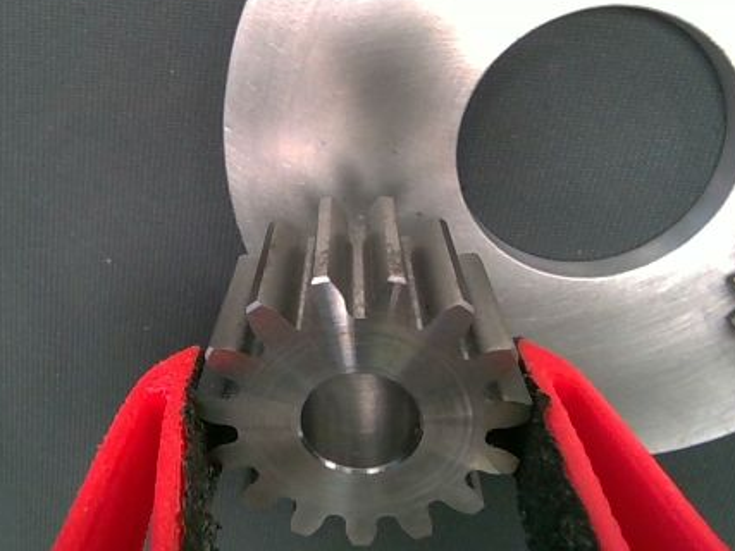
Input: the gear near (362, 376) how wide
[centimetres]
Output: 3.8 centimetres
